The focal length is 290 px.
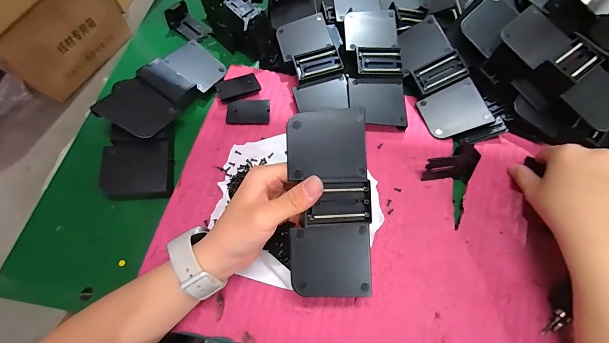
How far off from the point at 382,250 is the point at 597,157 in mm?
212

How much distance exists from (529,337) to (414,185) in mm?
180

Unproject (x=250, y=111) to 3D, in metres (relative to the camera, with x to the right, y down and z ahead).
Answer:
(-0.071, -0.078, 0.384)

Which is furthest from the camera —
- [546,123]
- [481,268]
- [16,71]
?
[16,71]

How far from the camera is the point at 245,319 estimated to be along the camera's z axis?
29.0cm

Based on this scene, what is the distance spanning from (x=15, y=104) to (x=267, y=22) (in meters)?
1.561

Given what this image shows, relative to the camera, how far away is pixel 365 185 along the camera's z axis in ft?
0.845

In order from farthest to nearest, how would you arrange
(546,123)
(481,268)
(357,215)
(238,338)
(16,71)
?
(16,71), (546,123), (481,268), (238,338), (357,215)

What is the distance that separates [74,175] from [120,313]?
0.660 ft

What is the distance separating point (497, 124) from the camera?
0.369 meters

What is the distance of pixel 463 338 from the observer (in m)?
0.280

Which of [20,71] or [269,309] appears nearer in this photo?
[269,309]

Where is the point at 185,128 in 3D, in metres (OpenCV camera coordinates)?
(-0.156, -0.057, 0.385)

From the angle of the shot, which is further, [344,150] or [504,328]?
[504,328]

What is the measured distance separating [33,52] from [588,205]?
5.296ft

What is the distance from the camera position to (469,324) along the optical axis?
287 mm

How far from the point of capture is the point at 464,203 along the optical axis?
0.342 meters

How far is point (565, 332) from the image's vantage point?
0.923 ft

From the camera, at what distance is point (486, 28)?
37.2cm

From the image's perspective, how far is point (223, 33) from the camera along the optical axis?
0.431m

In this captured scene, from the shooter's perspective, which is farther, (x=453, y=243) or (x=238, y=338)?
(x=453, y=243)

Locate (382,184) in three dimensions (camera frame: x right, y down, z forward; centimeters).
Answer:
(9.2, 1.6, 34.8)

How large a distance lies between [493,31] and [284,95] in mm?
276
